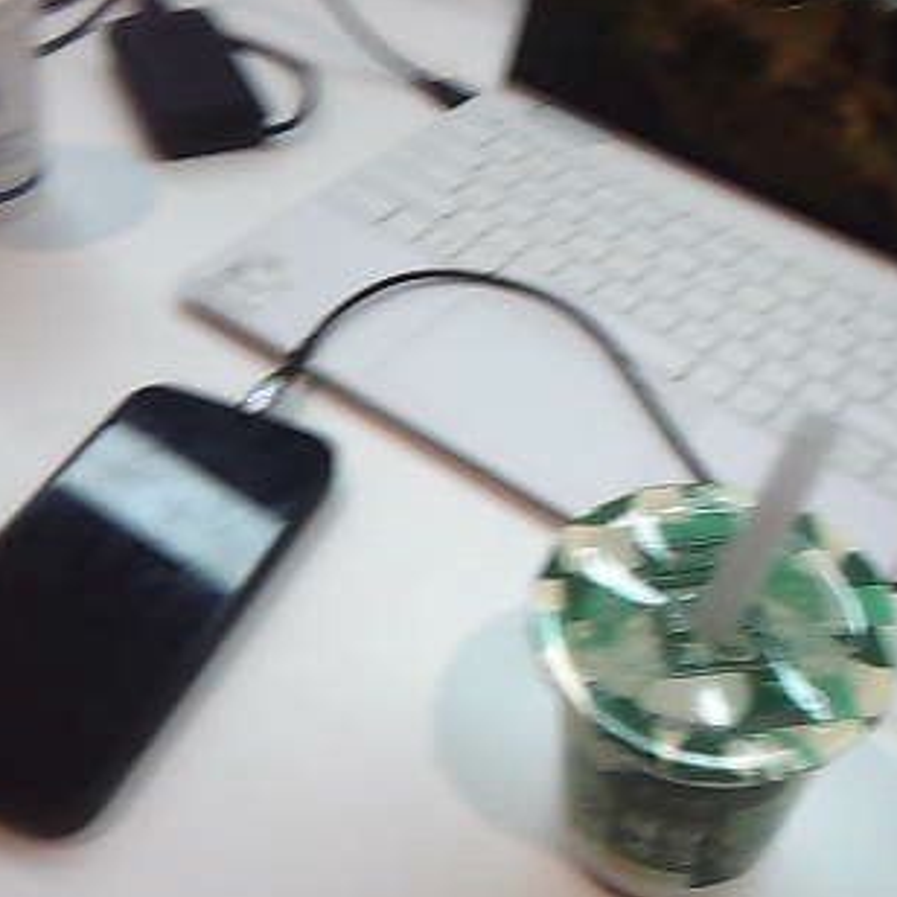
Operator: From the viewpoint of someone looking back toward the camera, is the black phone @ [30, 685] right of the green drink cup @ [697, 735]?
Robot: yes
Operator: After rotating the image a quarter turn to the right, would the black phone @ [30, 685] sit below or above the green drink cup @ [697, 735]?
Robot: above
